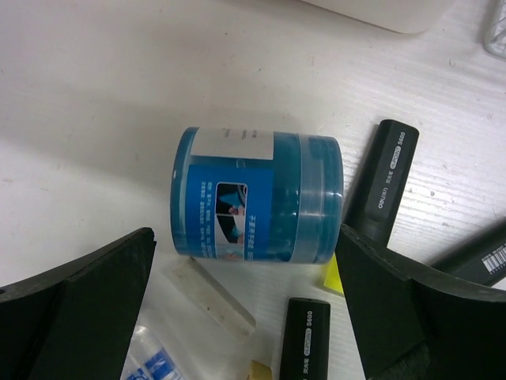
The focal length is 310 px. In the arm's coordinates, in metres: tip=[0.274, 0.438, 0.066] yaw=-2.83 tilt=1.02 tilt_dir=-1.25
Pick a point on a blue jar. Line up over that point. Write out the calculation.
Blue jar: pixel (257, 194)
Going straight down, the gripper lands at: (243, 232)
Gap right in the image ~ 0.008 m
Gap up in the image ~ 0.014 m
Image right, in the arm's axes = (cos(yaw), sin(yaw)) = (cos(-2.83), sin(-2.83)) = (-0.952, -0.307)
Image up, in the arm's axes = (-sin(yaw), cos(yaw)) = (0.307, -0.952)
Move = gap right * image right + gap up * image up = 0.008 * (-0.952, -0.307) + 0.014 * (0.307, -0.952) = (-0.003, -0.016) m
Goal = tip + move = (0.274, 0.438) + (-0.003, -0.016) = (0.271, 0.422) m
Distance to move = sqrt((-0.003)**2 + (-0.016)**2) = 0.016 m
Lined up before the move (within 0.02 m)? 0.016 < 0.02, so yes
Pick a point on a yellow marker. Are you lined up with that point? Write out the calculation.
Yellow marker: pixel (333, 279)
Going straight down, the gripper lands at: (243, 232)
Gap right in the image ~ 0.049 m
Gap up in the image ~ -0.026 m
Image right, in the arm's axes = (cos(yaw), sin(yaw)) = (cos(-2.83), sin(-2.83)) = (-0.952, -0.307)
Image up, in the arm's axes = (-sin(yaw), cos(yaw)) = (0.307, -0.952)
Move = gap right * image right + gap up * image up = 0.049 * (-0.952, -0.307) + (-0.026) * (0.307, -0.952) = (-0.055, 0.010) m
Goal = tip + move = (0.274, 0.438) + (-0.055, 0.010) = (0.219, 0.448) m
Distance to move = sqrt((-0.055)**2 + 0.010**2) = 0.056 m
Lined up (within 0.02 m)? 0.056 >= 0.02, so no
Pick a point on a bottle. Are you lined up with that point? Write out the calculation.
Bottle: pixel (148, 362)
Going straight down, the gripper lands at: (243, 232)
Gap right in the image ~ -0.054 m
Gap up in the image ~ -0.069 m
Image right, in the arm's axes = (cos(yaw), sin(yaw)) = (cos(-2.83), sin(-2.83)) = (-0.952, -0.307)
Image up, in the arm's axes = (-sin(yaw), cos(yaw)) = (0.307, -0.952)
Move = gap right * image right + gap up * image up = -0.054 * (-0.952, -0.307) + (-0.069) * (0.307, -0.952) = (0.030, 0.082) m
Goal = tip + move = (0.274, 0.438) + (0.030, 0.082) = (0.304, 0.520) m
Distance to move = sqrt(0.030**2 + 0.082**2) = 0.087 m
Lined up (within 0.02 m)? 0.087 >= 0.02, so no
